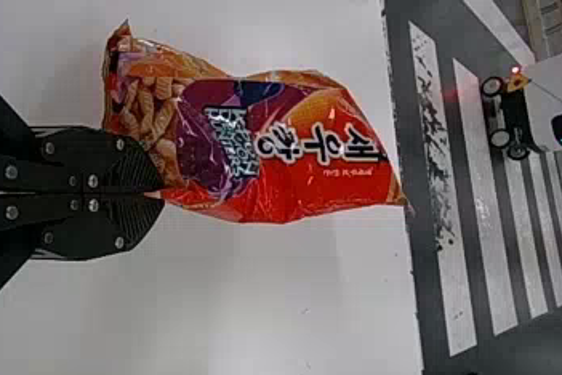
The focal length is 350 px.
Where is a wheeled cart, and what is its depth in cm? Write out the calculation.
Location: (559, 100)
Endpoints: (528, 66), (550, 151)
Size in pixels = sqrt((550 - 528)^2 + (151 - 66)^2) = 88 px
Physical size ≈ 77.3 cm
Distance from the camera = focal length * physical size / size in pixels = 350 * 77.3 / 88 = 307.4 cm
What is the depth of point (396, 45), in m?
2.29
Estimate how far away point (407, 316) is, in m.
0.47
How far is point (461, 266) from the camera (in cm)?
235.7
